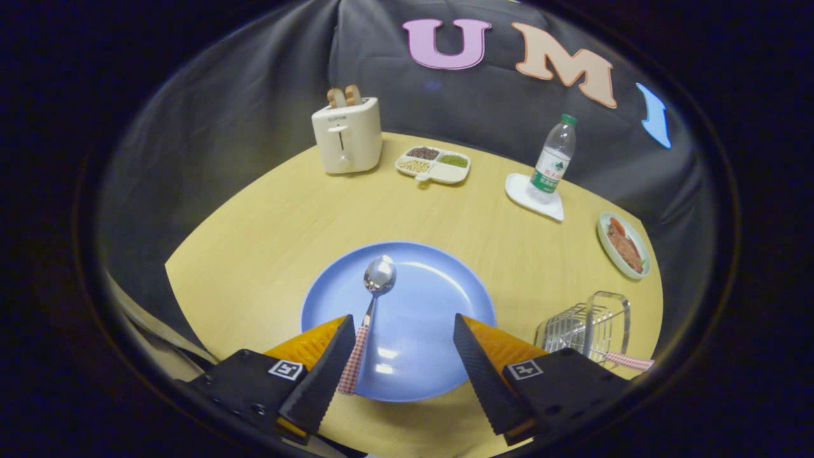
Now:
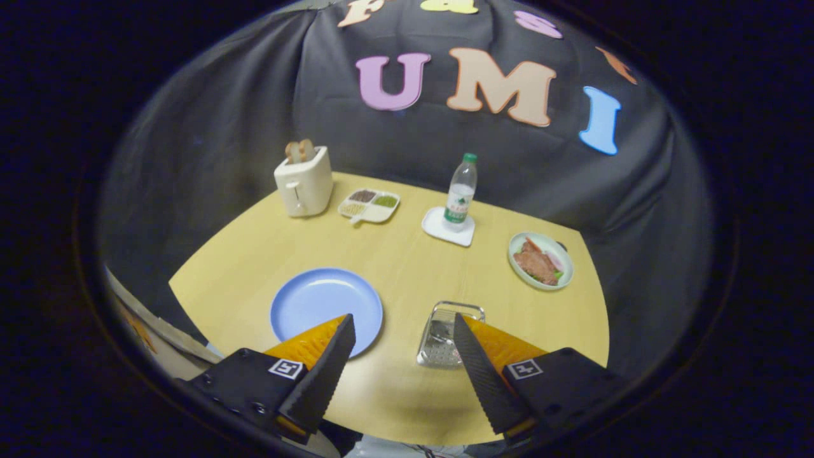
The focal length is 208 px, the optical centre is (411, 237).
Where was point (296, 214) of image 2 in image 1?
[338, 169]
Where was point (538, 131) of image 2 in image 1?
[608, 111]
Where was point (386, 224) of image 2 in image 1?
[461, 186]
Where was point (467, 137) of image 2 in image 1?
[537, 106]
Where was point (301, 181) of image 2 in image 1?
[349, 125]
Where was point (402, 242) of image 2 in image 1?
[488, 210]
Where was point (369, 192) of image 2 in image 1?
[431, 150]
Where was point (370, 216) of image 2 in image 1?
[440, 175]
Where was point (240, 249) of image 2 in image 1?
[257, 215]
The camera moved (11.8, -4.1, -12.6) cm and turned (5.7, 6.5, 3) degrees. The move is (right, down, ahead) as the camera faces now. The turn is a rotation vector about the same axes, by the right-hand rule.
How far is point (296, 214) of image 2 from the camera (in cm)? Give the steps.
Same point in image 1: (338, 169)
Lens distortion: too large to triangulate
Estimated depth ≈ 54.6 cm
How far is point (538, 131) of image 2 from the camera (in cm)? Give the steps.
Same point in image 1: (608, 111)
Lens distortion: too large to triangulate
Estimated depth ≈ 46.6 cm
